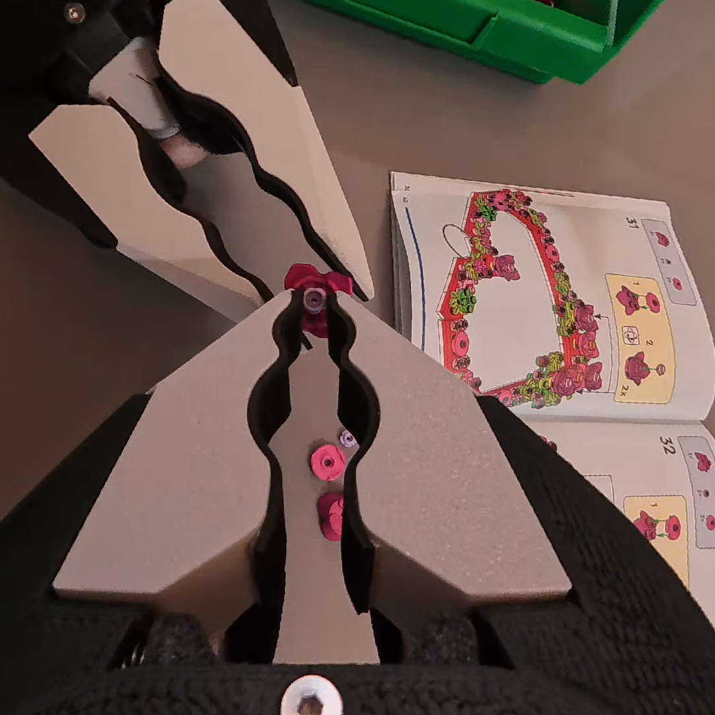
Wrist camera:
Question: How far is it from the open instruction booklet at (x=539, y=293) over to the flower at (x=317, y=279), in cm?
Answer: about 15.4 centimeters

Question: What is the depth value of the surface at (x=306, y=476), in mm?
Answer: about 239 millimeters

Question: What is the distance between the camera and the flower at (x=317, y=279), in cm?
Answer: about 15.2 centimeters

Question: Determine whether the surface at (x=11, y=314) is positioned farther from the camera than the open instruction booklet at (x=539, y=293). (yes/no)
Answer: no

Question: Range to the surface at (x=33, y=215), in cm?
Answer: about 22.7 centimeters

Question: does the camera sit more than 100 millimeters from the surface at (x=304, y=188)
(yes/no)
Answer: yes

